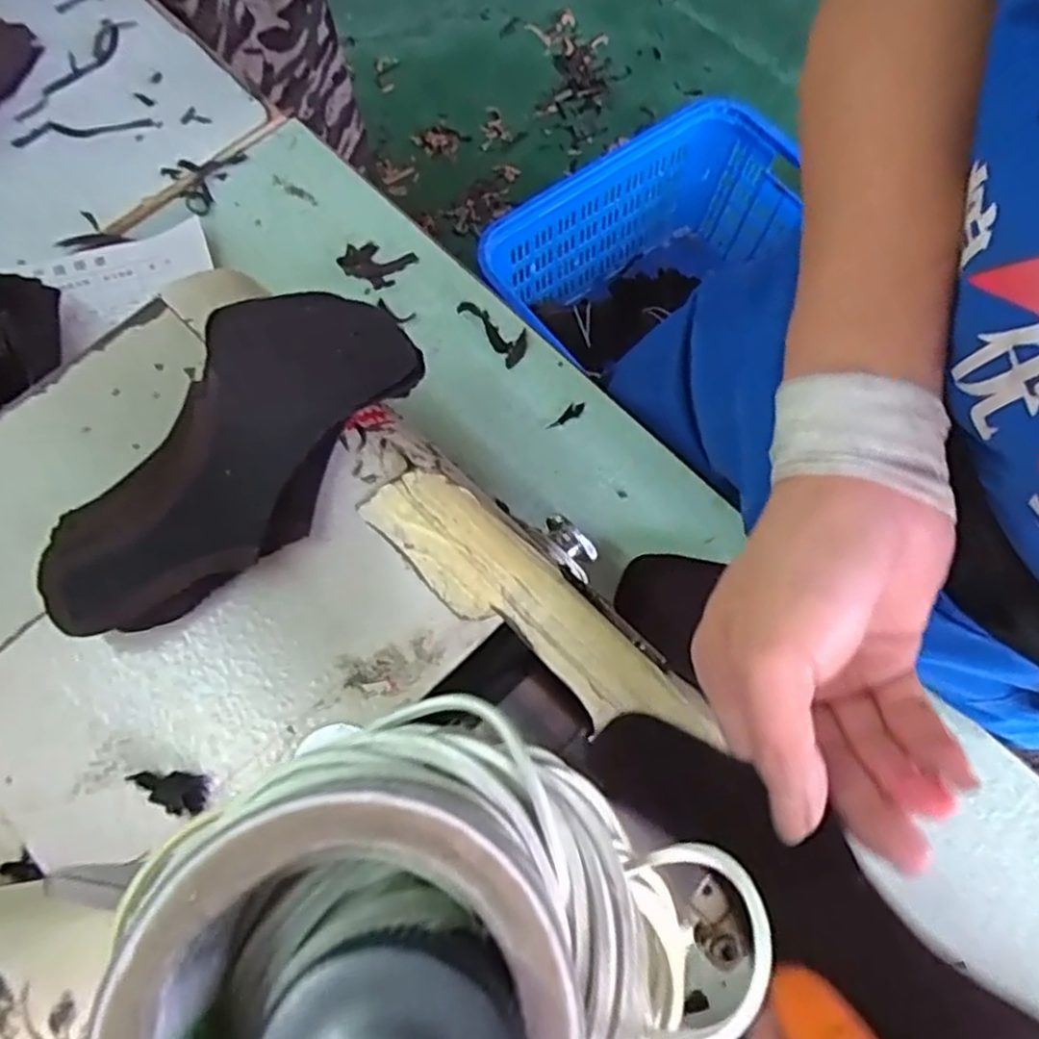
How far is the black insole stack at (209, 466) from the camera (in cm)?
29.7
